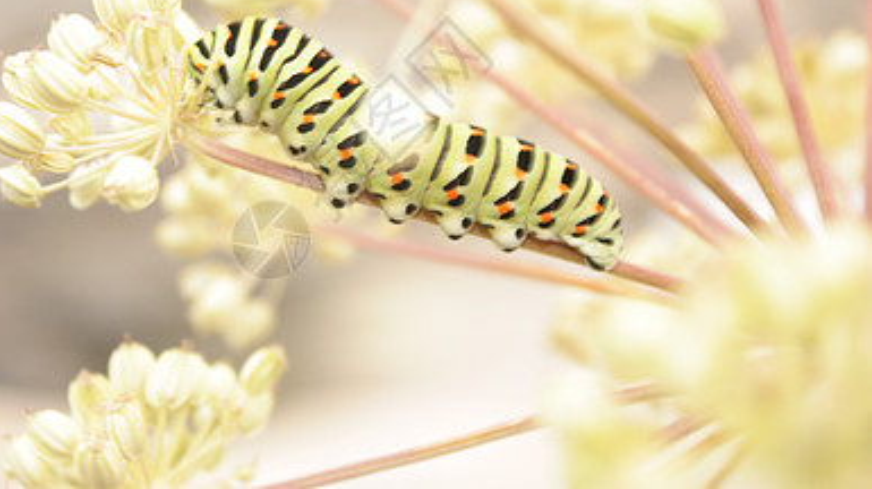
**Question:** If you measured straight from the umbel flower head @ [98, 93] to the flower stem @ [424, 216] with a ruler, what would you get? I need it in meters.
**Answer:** The straight-line distance between the umbel flower head @ [98, 93] and the flower stem @ [424, 216] is 0.030m.

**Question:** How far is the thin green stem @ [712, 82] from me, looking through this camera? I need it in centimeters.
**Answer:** The depth of the thin green stem @ [712, 82] is 14.3cm.

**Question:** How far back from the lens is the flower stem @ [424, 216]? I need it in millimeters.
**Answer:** From the lens, the flower stem @ [424, 216] is about 154mm away.

